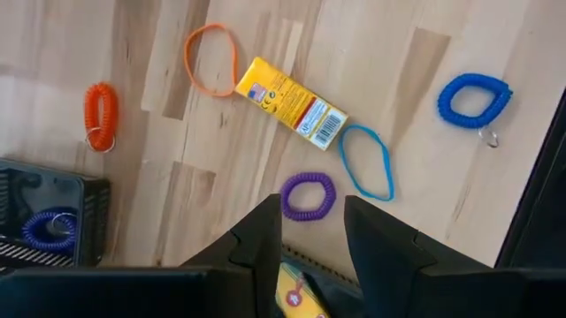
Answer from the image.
**Question:** Swiping the orange coil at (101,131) toward the gripper: right or left, from the camera's view?
**Answer:** right

**Question:** After rotating the image 180 degrees, does the yellow packet at (284,98) appear to the left of the orange coil?
**Answer:** yes

